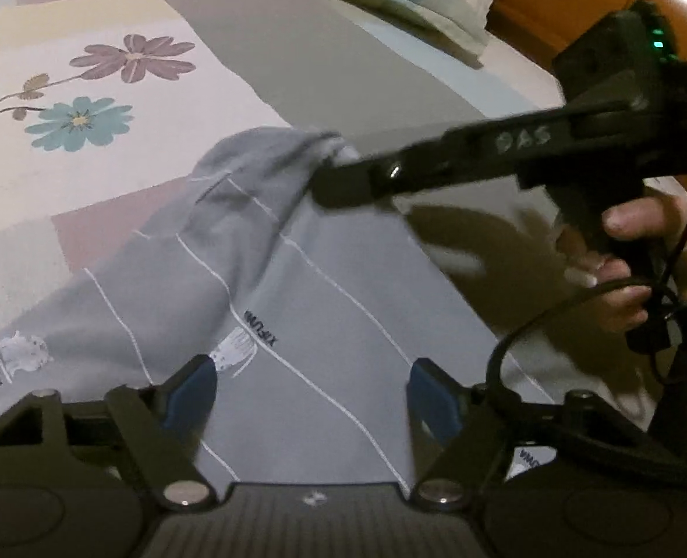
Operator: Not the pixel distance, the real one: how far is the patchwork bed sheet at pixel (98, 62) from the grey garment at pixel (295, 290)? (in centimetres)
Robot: About 26.4 cm
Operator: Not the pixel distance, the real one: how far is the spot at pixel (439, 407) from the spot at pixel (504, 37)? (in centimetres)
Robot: About 95.2 cm
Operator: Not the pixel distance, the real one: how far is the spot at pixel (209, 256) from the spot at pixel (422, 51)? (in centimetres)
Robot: About 47.7 cm
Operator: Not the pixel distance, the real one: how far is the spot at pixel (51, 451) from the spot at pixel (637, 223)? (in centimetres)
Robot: About 23.5 cm
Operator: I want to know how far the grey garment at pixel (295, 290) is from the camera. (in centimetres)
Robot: About 18.7 cm
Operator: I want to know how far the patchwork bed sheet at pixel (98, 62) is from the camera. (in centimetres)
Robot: About 27.7 cm
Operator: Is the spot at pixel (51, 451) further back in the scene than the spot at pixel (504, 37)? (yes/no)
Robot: No
